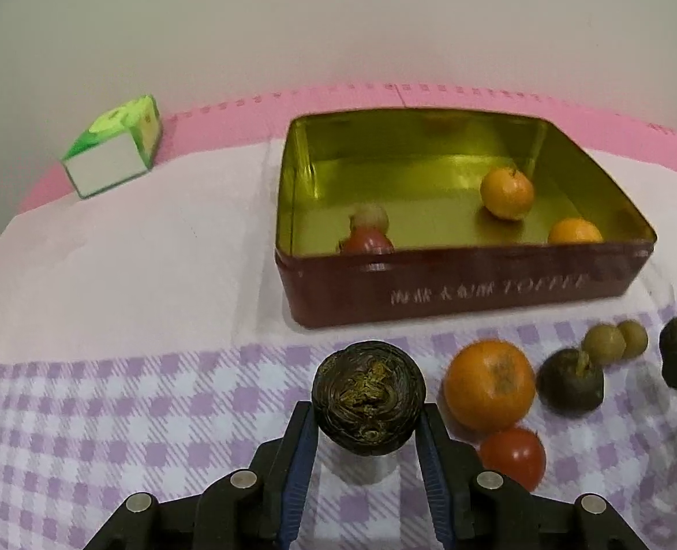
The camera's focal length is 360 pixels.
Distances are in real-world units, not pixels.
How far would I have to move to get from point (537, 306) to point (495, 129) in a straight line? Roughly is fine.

18 centimeters.

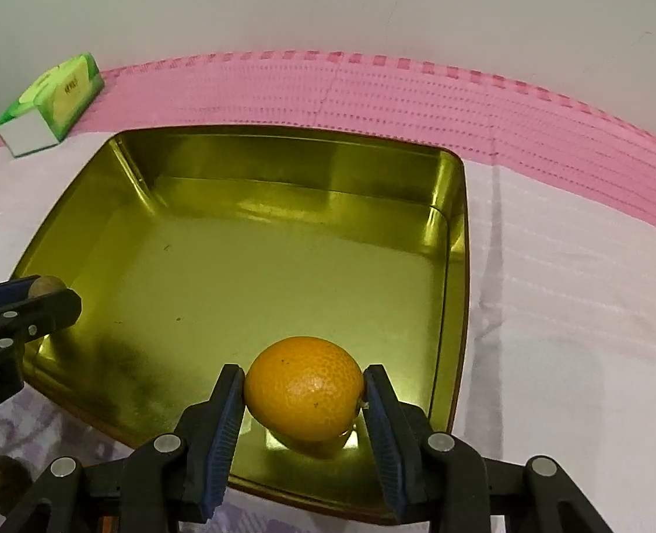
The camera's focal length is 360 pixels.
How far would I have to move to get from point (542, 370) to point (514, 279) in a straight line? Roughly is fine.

6 centimeters.

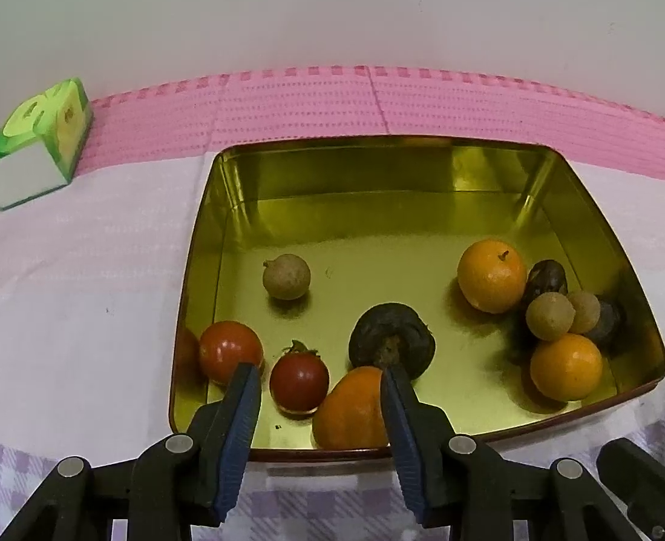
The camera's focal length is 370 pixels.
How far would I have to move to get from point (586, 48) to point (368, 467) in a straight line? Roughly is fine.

53 centimeters.

